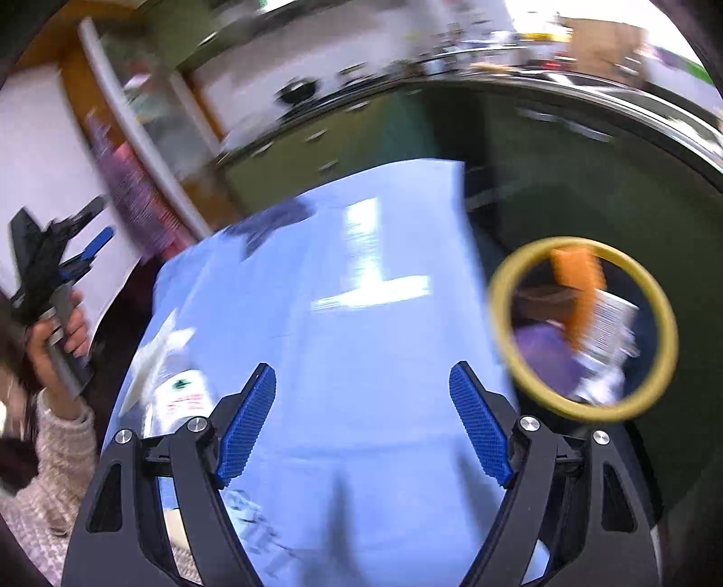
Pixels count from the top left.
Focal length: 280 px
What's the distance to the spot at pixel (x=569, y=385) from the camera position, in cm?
21.5 cm

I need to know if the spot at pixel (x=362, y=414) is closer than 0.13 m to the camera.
No

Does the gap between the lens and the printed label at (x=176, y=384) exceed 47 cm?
No

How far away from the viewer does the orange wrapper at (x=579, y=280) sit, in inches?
9.5 in

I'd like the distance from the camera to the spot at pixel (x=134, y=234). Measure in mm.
1036 mm

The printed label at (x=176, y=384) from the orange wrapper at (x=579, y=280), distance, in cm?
43.7 cm

